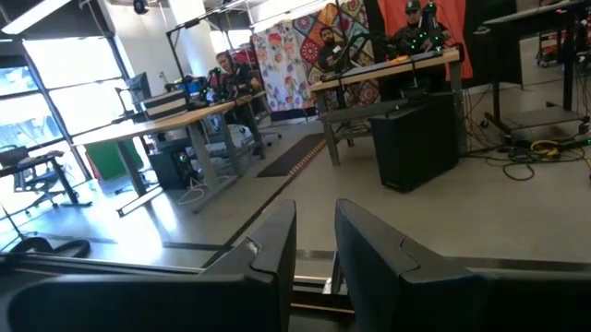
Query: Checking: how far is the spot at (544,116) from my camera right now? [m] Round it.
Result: 2.2 m
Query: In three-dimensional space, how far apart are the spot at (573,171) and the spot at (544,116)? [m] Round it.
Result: 0.7 m
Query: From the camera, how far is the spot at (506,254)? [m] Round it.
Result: 1.3 m
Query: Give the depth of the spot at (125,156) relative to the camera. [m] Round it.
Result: 3.5 m
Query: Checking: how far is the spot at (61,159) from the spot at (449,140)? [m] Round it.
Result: 4.9 m
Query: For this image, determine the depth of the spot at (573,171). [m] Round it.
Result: 1.7 m
